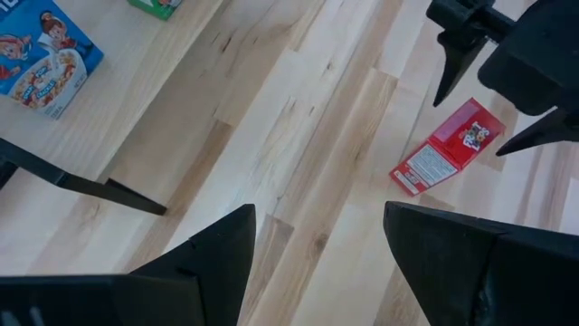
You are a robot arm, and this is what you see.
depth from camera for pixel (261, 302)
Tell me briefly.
34.5 centimetres.
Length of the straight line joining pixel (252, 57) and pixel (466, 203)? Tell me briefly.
Roughly 36.3 centimetres.
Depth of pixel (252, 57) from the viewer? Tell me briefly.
Roughly 43.7 centimetres.
